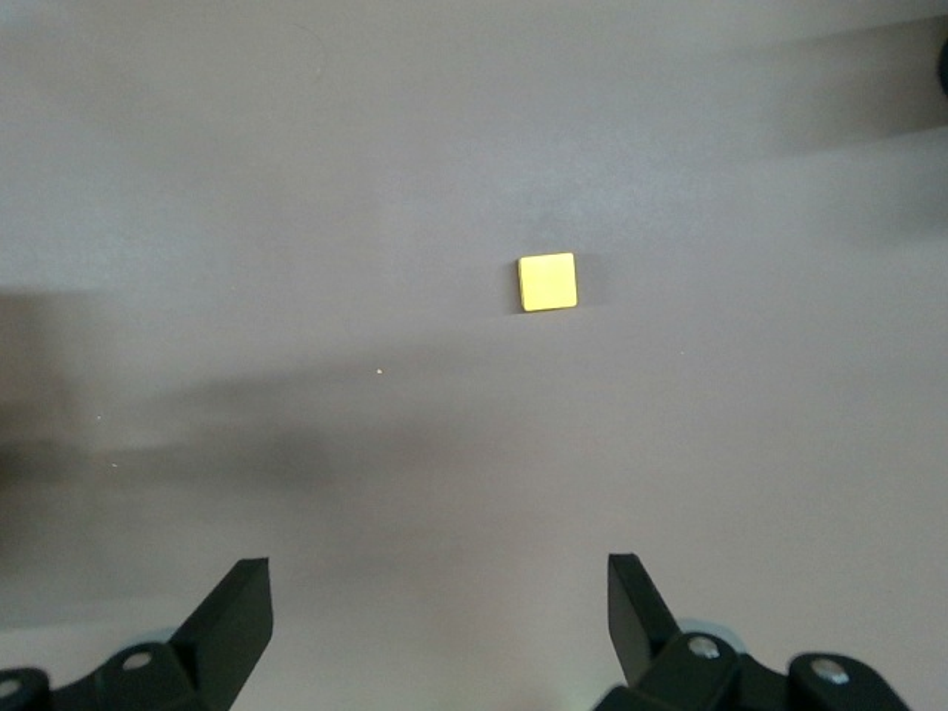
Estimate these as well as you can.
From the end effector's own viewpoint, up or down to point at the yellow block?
up

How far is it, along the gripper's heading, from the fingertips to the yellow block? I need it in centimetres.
37.7

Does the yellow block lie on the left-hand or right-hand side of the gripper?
right

